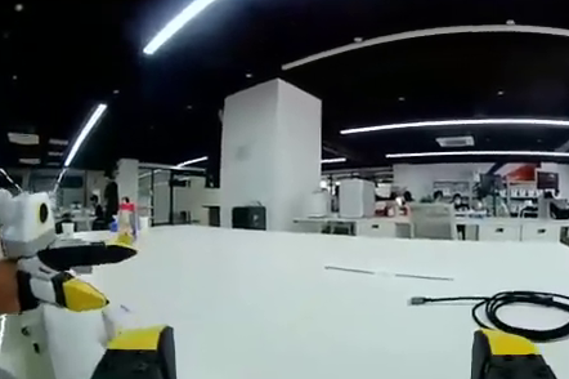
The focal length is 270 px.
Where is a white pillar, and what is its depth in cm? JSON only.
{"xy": [272, 123], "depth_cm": 336.3}
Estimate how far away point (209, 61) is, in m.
2.85
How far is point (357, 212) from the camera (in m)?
2.82
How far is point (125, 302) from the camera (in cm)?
34.1
